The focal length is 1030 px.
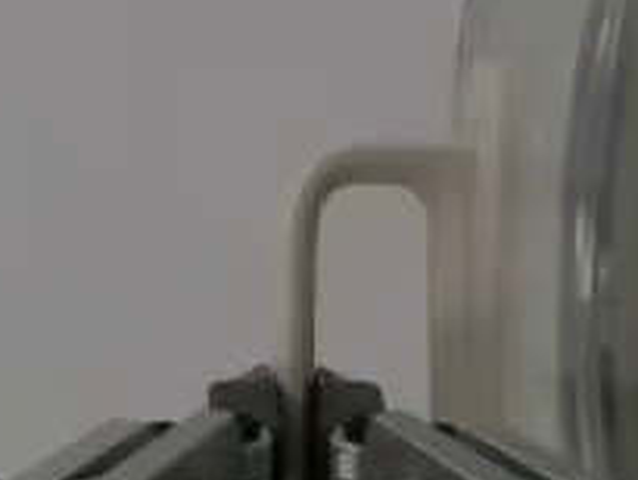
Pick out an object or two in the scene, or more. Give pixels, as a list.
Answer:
- round glass lid [571,38]

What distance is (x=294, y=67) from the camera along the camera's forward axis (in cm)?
54.8

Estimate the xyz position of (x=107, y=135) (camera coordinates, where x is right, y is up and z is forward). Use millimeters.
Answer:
(-112, 55, 532)

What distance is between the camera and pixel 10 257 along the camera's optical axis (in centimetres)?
52.2

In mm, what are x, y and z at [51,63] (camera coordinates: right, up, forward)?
(-143, 93, 530)

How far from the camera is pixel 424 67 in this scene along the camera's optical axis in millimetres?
560

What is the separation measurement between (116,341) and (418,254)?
6.48 inches

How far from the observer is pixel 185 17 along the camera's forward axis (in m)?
0.541

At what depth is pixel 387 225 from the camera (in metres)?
0.551

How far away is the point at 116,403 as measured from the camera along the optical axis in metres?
0.525

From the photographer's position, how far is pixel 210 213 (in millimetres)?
537

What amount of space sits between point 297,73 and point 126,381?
18.5cm

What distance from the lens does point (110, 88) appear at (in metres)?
0.534
